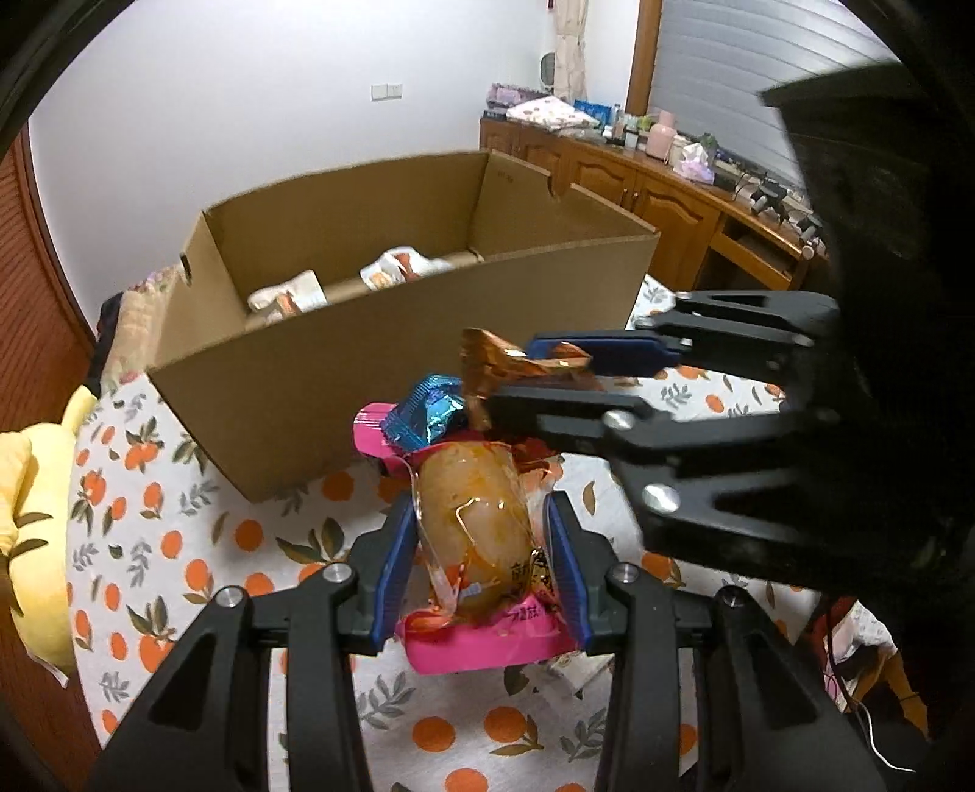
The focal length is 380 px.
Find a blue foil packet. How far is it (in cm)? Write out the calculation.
Pixel: (431, 410)
Edge pixels: (383, 433), (460, 394)
Apparent size = √((460 - 383)² + (433 - 394)²) = 86 px
Actual size ≈ 3.2 cm
Distance = focal length · actual size / apparent size = 380 · 3.2 / 86 = 14.1 cm
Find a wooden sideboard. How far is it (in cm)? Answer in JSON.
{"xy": [712, 240], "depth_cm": 105.3}
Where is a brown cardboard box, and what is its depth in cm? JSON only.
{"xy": [269, 399], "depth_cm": 15.4}
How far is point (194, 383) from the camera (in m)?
0.12
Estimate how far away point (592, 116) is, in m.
1.44
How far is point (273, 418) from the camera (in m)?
0.16
